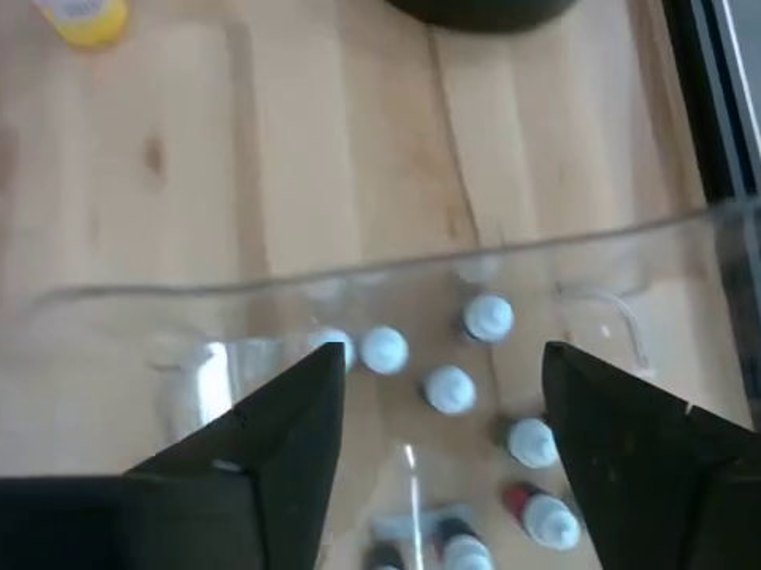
(1) In a NumPy image array indexed as img[row, col] with row 0 at the top, is the row index of the white cap at (382, 345) smaller than that of the small bottle at (541, 512)?
1: no
2: yes
Solution: 2
(2) If columns are counted from the image's right edge, is the white cap at (382, 345)'s column number minus the small bottle at (541, 512)'s negative or positive?
1: negative
2: positive
Solution: 2
(3) To put the small bottle at (541, 512) on the opposite side of the white cap at (382, 345) in the camera's view, should it be moved left or right?
1: right
2: left
Solution: 2
(4) Starting a slow downward pan at the top of the picture, which would a viewer see before the other: the small bottle at (541, 512) or the white cap at (382, 345)?
1: the white cap
2: the small bottle
Solution: 1
